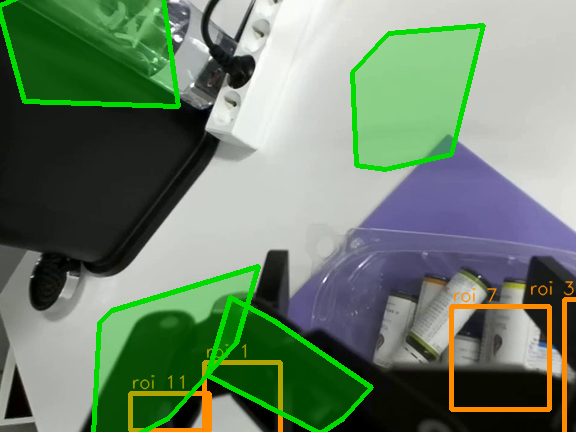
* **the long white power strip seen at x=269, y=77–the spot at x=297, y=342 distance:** 41.2 cm.
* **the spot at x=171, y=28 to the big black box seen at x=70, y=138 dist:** 14.6 cm.
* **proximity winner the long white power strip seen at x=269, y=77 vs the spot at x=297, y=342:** The spot at x=297, y=342.
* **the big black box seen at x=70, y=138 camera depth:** 45.3 cm.
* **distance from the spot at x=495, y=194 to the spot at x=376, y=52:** 19.0 cm.
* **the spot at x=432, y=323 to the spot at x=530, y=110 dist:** 17.8 cm.
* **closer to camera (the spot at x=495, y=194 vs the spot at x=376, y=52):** The spot at x=495, y=194.
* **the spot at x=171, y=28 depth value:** 44.7 cm.
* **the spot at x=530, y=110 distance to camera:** 31.7 cm.
